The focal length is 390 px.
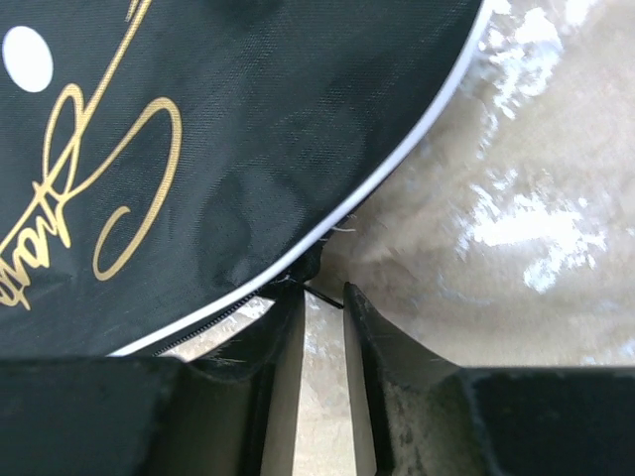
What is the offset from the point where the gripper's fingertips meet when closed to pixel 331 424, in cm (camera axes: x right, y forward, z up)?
(0.4, 2.5, -6.3)

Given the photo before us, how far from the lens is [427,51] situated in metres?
0.10

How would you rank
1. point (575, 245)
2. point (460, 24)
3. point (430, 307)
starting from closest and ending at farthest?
point (460, 24) → point (575, 245) → point (430, 307)

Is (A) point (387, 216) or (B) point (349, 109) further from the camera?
(A) point (387, 216)

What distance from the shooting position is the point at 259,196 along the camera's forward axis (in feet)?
0.37

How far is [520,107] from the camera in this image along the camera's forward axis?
11.4 centimetres

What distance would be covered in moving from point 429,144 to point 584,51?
4.7 cm

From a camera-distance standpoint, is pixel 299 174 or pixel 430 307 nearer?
pixel 299 174

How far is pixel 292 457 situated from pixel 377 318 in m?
0.06

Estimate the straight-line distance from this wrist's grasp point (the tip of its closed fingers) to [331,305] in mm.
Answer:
9

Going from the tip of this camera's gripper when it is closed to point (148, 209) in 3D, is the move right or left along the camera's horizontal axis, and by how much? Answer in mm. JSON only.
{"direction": "left", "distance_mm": 54}

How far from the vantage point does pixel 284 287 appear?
0.13 m

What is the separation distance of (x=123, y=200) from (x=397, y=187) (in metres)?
0.09

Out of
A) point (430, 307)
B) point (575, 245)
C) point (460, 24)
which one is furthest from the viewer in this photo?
point (430, 307)

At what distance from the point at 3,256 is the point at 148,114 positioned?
89 millimetres

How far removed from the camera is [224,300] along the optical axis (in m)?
0.12

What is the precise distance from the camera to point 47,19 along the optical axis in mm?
115

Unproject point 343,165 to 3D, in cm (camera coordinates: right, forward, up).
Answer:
(0.5, 10.8, 2.2)

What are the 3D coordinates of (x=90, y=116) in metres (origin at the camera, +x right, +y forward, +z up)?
(-0.072, 0.119, 0.039)

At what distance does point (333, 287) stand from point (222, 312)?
0.141ft

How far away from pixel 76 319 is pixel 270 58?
118mm

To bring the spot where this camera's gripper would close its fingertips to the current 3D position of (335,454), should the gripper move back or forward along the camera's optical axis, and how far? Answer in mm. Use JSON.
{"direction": "forward", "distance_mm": 30}

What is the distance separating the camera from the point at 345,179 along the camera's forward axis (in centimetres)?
10.9

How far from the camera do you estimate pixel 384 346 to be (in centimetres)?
8.4

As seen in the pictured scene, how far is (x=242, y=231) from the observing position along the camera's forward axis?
11.8cm

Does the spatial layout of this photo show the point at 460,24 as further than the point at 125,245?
No

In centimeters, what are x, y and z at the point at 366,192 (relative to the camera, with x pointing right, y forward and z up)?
(1.2, 11.0, 1.4)
